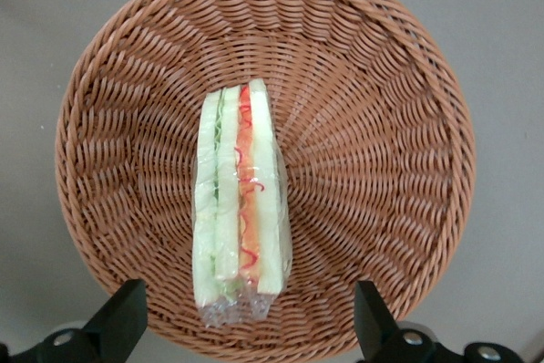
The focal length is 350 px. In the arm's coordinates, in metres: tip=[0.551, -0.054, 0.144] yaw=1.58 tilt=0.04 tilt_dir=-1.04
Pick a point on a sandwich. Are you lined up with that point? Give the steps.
Sandwich: pixel (239, 200)
Spot straight below the gripper: (257, 264)
Offset right in the picture ~ -0.012 m
Offset up in the picture ~ 0.028 m
Picture right, in the arm's axes = (cos(yaw), sin(yaw)) = (cos(1.58), sin(1.58)) = (-0.009, 1.000)
Picture up, in the arm's axes = (-sin(yaw), cos(yaw)) = (-1.000, -0.009)
Move = offset right * picture right + offset up * picture up = -0.012 * (-0.009, 1.000) + 0.028 * (-1.000, -0.009) = (-0.028, -0.012) m
Goal = tip + move = (0.551, -0.054) + (-0.028, -0.012) = (0.523, -0.066) m
Length of the move = sqrt((-0.028)**2 + (-0.012)**2) = 0.030 m
Lined up (within 0.02 m)? 0.030 >= 0.02, so no
